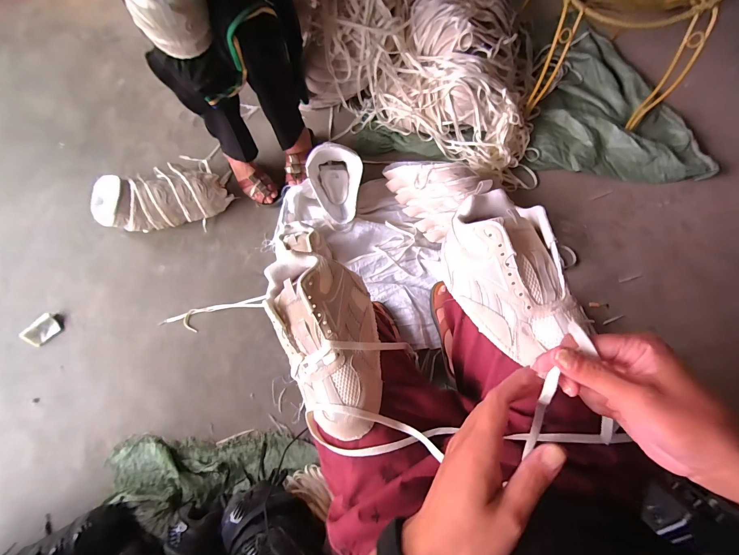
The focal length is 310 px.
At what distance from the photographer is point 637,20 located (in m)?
0.759

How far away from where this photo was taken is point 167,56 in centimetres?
62.7

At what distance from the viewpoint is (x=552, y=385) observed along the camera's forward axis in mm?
259

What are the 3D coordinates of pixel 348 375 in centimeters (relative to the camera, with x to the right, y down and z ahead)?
(-2.5, 11.6, 37.4)

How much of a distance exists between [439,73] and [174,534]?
124.2 cm

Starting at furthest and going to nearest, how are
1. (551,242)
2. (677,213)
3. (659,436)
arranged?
(677,213) → (551,242) → (659,436)

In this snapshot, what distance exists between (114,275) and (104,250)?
8.8 centimetres

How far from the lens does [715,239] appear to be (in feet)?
3.132

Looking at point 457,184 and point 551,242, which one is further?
point 457,184

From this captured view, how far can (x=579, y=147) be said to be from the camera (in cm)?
98.9

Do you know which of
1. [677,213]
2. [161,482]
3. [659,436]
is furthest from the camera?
[677,213]

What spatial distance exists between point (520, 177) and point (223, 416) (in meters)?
1.097

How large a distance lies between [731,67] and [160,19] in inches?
70.24

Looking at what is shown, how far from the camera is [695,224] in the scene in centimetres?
96.0

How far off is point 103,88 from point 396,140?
1.061 metres

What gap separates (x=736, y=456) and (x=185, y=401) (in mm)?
962

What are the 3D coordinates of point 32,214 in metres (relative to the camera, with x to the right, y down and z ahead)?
(-0.983, -0.182, 0.918)

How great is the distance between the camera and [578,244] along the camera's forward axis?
0.927 m

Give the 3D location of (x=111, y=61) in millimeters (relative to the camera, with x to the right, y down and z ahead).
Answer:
(-920, -767, 1122)

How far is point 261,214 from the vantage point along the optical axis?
3.225 feet

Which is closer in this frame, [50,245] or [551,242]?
[551,242]

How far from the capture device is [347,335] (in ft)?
1.275

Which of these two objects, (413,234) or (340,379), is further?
(413,234)
